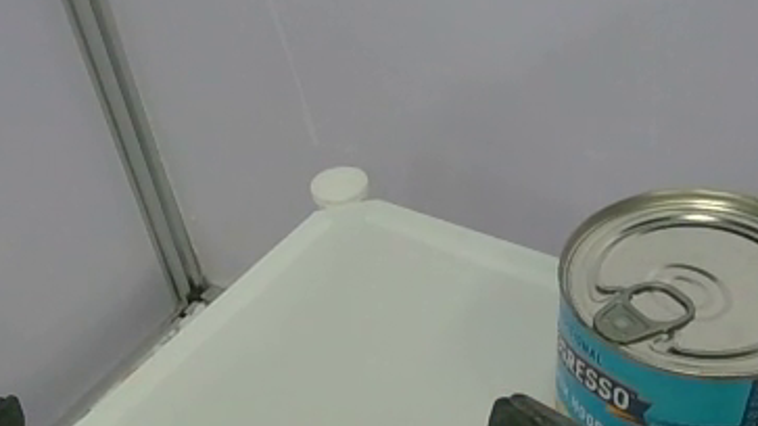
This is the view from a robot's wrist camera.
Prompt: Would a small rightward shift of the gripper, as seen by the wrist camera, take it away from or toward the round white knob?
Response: toward

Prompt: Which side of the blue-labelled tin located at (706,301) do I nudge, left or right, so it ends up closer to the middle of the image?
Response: right

